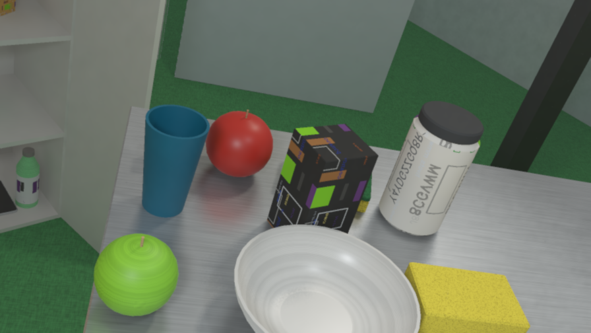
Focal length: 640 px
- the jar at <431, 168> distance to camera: 72 cm
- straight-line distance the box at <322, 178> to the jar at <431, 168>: 15 cm
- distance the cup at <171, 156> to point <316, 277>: 19 cm
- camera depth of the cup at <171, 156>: 64 cm
